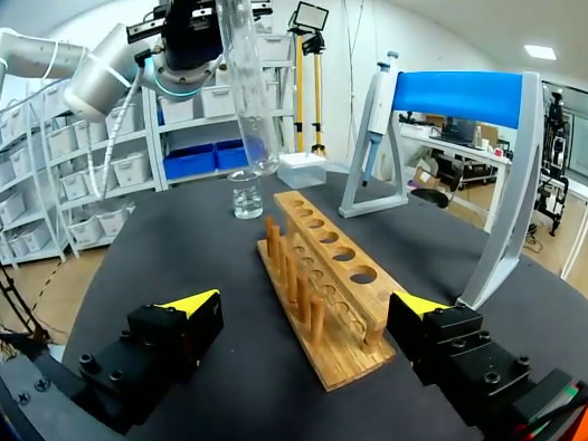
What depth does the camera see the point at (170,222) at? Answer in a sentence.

The point at (170,222) lies at roughly 46.2 cm from the camera.

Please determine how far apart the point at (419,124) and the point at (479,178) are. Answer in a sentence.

Measured point to point, the point at (419,124) and the point at (479,178) are 166.9 cm apart.

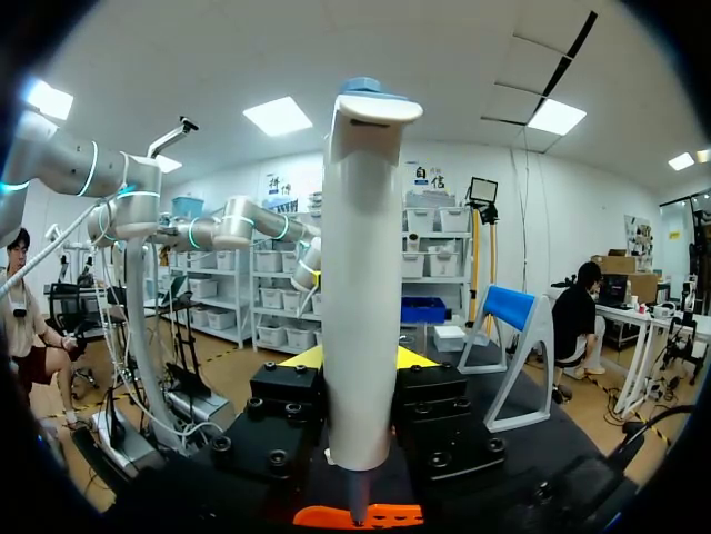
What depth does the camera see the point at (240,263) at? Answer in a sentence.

The point at (240,263) lies at roughly 274.1 cm from the camera.

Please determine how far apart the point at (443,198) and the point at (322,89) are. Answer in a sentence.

Measured point to point, the point at (443,198) and the point at (322,89) are 179.0 cm apart.

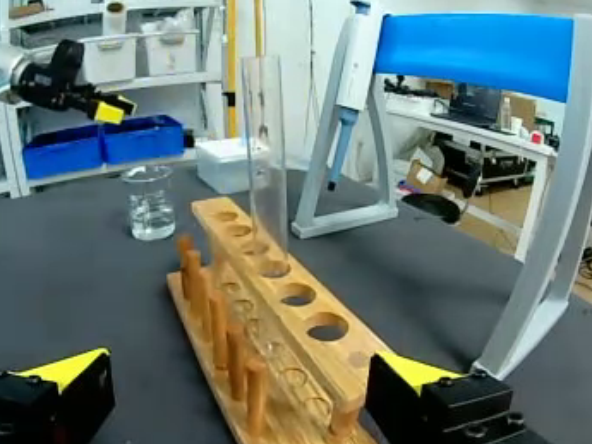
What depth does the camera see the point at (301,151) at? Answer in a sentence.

The point at (301,151) lies at roughly 276.7 cm from the camera.

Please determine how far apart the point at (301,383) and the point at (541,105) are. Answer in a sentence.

Measured point to point, the point at (301,383) and the point at (541,105) are 584.2 cm apart.

